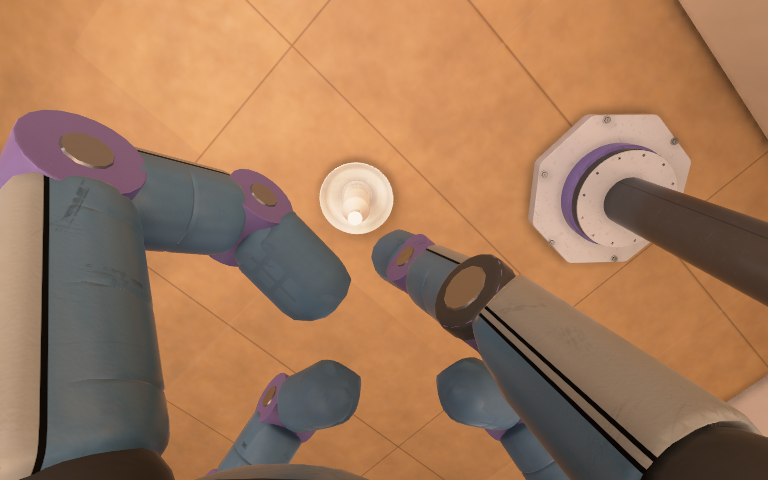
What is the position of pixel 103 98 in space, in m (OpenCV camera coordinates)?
(-0.853, -0.430, 1.246)

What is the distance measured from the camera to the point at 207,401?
5.451 ft

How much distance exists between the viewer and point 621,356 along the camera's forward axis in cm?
6.4

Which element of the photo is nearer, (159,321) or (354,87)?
(354,87)

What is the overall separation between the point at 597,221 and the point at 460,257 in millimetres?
1359

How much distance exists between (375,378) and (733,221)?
4.121ft

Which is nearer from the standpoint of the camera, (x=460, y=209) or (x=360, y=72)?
(x=360, y=72)

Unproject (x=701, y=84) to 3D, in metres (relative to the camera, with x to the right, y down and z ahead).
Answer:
(1.010, -0.495, 1.303)

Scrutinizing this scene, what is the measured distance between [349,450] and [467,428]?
0.52 metres

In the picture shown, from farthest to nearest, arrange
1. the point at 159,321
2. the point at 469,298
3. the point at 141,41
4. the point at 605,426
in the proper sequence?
the point at 159,321, the point at 141,41, the point at 469,298, the point at 605,426

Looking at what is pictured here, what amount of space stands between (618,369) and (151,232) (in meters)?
0.09

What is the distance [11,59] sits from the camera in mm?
1199

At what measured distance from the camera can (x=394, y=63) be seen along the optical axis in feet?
4.08

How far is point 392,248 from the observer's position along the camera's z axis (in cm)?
15.0

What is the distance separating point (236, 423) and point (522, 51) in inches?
69.08

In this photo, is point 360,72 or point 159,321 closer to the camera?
point 360,72

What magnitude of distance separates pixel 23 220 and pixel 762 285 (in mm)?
1047

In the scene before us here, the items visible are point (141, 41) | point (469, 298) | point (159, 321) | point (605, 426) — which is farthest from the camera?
point (159, 321)

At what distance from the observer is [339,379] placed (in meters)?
0.14

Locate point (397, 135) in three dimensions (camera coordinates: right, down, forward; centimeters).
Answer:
(4.4, -33.7, 132.0)

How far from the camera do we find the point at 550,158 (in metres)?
1.32

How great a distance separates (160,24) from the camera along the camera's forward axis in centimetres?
118.3

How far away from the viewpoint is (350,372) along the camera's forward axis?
0.466 feet
